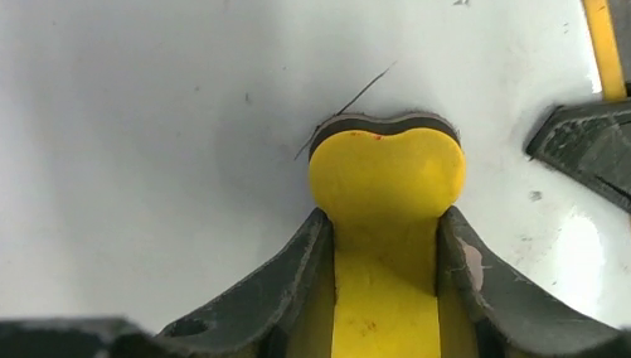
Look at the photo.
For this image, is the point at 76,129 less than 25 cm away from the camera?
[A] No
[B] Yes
B

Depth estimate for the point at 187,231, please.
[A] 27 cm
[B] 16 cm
B

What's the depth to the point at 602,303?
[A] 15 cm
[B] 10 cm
A

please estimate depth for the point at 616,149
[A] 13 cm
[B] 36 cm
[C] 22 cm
A

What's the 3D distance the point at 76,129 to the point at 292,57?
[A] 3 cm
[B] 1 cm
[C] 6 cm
C

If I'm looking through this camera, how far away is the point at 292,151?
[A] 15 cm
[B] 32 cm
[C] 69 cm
A

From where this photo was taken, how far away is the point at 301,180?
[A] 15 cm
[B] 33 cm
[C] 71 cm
A

